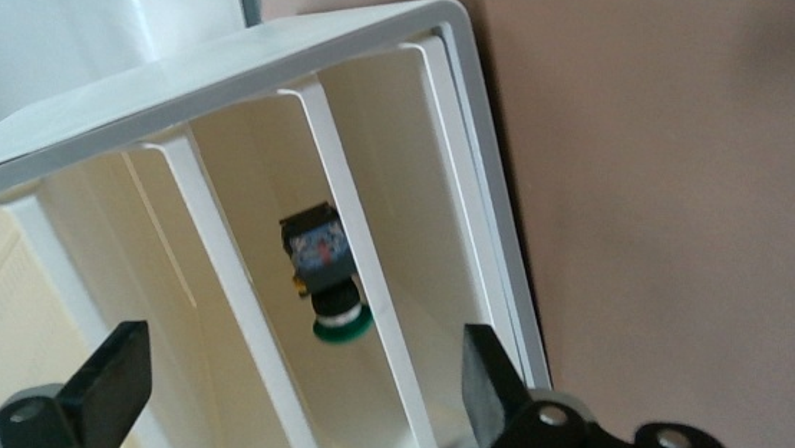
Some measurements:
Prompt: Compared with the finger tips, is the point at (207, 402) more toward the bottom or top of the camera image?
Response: Bottom.

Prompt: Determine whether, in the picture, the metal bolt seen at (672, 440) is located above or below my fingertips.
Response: Below.

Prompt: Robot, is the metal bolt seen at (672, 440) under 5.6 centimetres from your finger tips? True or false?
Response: False.

